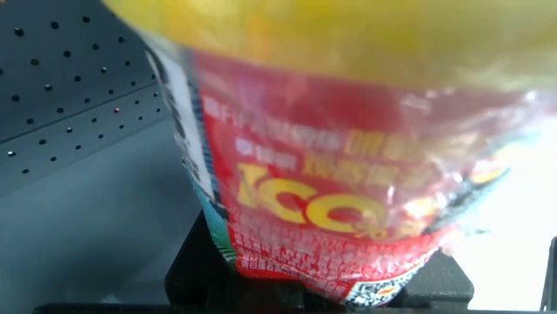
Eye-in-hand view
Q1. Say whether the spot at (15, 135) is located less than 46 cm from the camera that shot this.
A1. Yes.

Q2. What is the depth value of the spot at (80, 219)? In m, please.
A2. 0.272 m.

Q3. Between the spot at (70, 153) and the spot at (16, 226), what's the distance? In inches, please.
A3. 3.3 in.

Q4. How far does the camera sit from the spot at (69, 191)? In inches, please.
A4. 11.4 in.

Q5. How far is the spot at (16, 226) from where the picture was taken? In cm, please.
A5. 25.7 cm.

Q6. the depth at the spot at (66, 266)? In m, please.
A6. 0.242 m.

